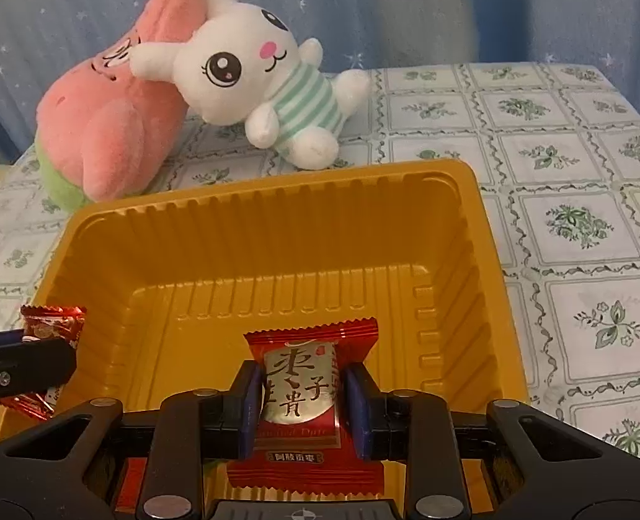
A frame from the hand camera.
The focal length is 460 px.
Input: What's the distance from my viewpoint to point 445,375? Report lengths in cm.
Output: 24.3 cm.
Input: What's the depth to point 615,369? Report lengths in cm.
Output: Roughly 22.8 cm from the viewpoint.
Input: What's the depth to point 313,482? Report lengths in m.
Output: Maybe 0.122 m.
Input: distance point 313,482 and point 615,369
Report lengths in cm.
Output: Around 20.5 cm, point to point.
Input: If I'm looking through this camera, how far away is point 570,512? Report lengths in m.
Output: 0.051 m or so.
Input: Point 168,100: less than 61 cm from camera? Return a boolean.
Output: true
